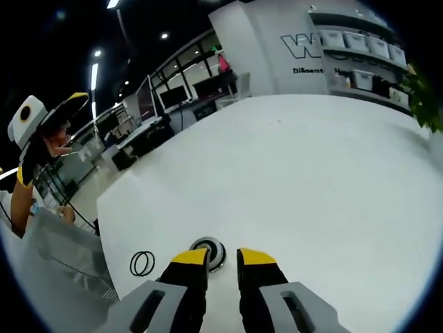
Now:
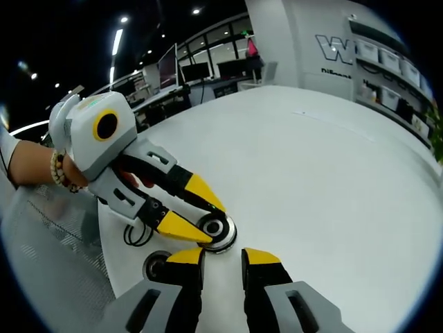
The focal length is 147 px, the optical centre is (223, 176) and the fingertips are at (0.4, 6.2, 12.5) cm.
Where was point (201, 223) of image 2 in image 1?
[194, 246]
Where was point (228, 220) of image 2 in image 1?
[214, 242]
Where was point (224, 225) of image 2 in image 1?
[214, 245]
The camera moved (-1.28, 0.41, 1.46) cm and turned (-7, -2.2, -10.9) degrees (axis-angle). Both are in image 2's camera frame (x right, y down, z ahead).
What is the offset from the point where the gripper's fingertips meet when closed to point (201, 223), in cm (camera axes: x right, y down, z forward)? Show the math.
Match in image 1: (194, 246)
Lens distortion: small
Without the rotation = (194, 246) rotated by (7, 2.2, 10.9) degrees = (191, 219)
Disparity in x = 191 - 201 = -10 px
Pixels from centre = 191 - 223 = -32 px
Depth = (focal length * move right - pixels from centre * move ahead) / disparity = (147 * (-1.28) - (-32) * 1.46) / (-10) = (-188.16 - (-46.72)) / (-10) = -141.44 / (-10) = 14.1 cm
Right of the camera ~ -2.2 cm
Down from the camera ~ 4.7 cm
Offset = (right, down, depth) - fingertips = (-2.2, 4.7, 14.1) - (0.4, 6.2, 12.5) = (-2.6, -1.5, 1.6) cm
Between the fingers? no
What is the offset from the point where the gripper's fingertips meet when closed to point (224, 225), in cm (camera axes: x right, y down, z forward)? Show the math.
Match in image 1: (214, 245)
Lens distortion: too large to triangulate
Depth ~ 13.5 cm
Right of the camera ~ 0.1 cm
Down from the camera ~ 4.7 cm
Offset = (right, down, depth) - fingertips = (0.1, 4.7, 13.5) - (0.4, 6.2, 12.5) = (-0.3, -1.5, 1.0) cm
Between the fingers? maybe
